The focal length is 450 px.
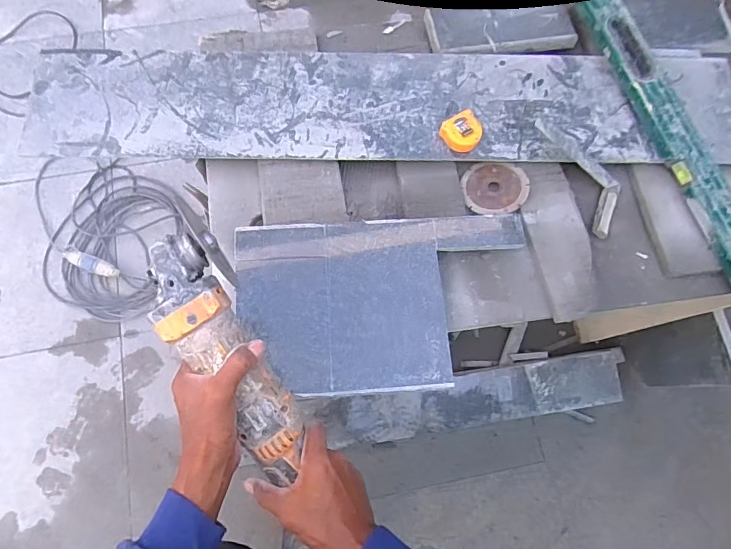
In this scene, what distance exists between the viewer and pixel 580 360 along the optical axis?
1360 mm

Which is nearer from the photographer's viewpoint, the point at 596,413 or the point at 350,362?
the point at 350,362

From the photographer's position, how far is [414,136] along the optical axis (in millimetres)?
740

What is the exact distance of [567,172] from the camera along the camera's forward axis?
759 mm

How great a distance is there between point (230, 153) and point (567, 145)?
53.1 cm

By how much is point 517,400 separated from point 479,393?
11.4 cm

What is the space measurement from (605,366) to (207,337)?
51.31 inches

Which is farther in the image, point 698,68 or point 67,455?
point 67,455

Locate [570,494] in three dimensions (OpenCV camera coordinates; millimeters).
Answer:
(592, 640, 1353)

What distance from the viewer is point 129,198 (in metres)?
1.481

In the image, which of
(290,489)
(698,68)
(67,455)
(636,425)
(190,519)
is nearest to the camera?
(190,519)

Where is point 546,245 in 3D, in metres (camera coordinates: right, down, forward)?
(0.277, -0.045, 0.714)

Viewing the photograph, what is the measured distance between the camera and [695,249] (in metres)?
0.729

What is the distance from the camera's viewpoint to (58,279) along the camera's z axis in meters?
1.375

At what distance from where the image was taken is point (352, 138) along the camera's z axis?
0.731 m

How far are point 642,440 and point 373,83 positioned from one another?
1.301m

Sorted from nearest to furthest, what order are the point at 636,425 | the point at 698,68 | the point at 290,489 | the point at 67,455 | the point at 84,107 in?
the point at 290,489, the point at 84,107, the point at 698,68, the point at 67,455, the point at 636,425

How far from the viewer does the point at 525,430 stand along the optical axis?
1.351 meters

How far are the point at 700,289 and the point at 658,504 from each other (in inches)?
38.64

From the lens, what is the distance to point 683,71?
0.810 m

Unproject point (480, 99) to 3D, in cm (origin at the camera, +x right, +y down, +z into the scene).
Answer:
(19.2, -29.4, 77.1)

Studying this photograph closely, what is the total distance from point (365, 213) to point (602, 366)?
1.027m

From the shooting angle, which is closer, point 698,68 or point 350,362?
point 350,362
